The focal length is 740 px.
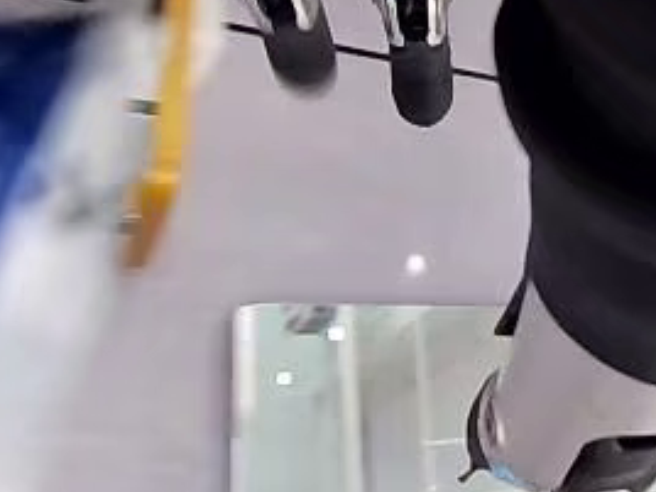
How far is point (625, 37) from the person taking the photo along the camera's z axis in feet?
0.305

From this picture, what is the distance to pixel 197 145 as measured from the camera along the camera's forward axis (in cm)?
47.4

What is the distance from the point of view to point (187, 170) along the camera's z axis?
0.466 m

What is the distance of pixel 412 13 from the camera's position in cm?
20.0

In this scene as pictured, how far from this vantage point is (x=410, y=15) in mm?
201

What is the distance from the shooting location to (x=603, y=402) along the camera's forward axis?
0.564ft

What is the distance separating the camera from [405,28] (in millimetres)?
207

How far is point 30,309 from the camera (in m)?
0.409
